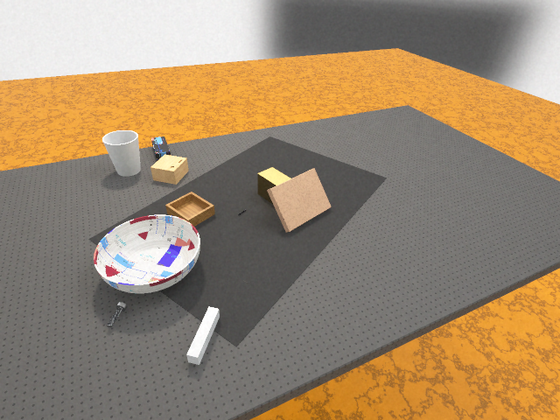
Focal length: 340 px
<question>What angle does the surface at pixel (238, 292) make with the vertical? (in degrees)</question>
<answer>90°</answer>
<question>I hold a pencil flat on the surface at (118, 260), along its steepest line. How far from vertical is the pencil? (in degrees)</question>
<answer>51°</answer>
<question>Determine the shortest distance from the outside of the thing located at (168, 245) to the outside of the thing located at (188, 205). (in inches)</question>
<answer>1.3 inches</answer>
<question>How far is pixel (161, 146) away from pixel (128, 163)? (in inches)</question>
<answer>4.8 inches</answer>
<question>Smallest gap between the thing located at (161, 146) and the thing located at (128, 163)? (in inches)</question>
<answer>1.6 inches</answer>
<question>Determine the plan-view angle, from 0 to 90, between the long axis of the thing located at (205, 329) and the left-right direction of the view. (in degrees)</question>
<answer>78°</answer>
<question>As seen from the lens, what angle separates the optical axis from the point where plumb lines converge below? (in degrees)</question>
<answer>52°</answer>
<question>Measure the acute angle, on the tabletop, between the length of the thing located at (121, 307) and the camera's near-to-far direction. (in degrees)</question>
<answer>8°</answer>
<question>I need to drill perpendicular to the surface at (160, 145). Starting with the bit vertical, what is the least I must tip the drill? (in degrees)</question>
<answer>0°</answer>
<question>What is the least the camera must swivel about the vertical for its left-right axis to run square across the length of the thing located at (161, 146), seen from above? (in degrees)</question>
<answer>25°</answer>
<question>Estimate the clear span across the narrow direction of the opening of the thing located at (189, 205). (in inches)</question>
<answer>2.3 inches</answer>
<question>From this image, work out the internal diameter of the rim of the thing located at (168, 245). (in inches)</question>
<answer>6.6 inches</answer>
